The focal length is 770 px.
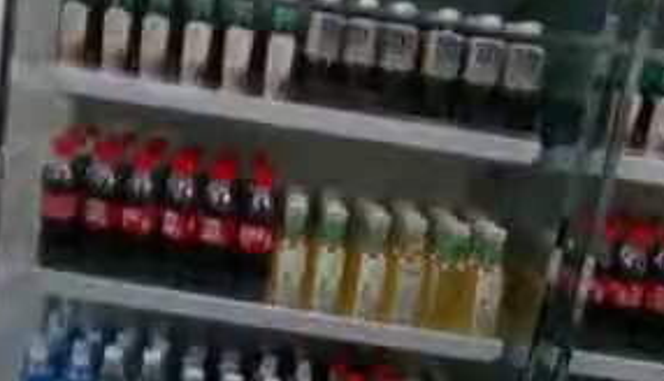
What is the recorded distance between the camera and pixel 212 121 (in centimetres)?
164.0

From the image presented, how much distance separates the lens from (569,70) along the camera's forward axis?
1.378 meters

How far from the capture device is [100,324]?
153.9 cm

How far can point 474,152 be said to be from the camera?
4.636 ft

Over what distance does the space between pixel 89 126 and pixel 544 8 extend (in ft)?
3.089

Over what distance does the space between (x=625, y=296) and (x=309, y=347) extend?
606 millimetres

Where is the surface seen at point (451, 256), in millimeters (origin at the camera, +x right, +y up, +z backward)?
(215, -124, -1439)

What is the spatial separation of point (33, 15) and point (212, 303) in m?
0.581

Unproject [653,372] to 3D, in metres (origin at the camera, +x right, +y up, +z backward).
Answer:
(0.572, -0.330, -1.419)

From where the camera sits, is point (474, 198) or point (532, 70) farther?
point (474, 198)

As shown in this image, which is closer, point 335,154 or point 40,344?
point 40,344

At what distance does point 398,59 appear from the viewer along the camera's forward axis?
55.92 inches

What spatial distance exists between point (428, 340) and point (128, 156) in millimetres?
643

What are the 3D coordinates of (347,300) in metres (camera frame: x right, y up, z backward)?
(0.025, -0.205, -1.419)

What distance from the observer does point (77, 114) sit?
1645 millimetres

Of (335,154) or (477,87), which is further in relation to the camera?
(335,154)

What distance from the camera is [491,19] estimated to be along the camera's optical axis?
147.5cm

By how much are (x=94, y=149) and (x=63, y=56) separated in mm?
172

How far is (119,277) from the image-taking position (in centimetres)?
132.9

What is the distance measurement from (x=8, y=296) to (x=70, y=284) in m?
0.117

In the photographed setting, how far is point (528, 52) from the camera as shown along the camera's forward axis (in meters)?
1.455
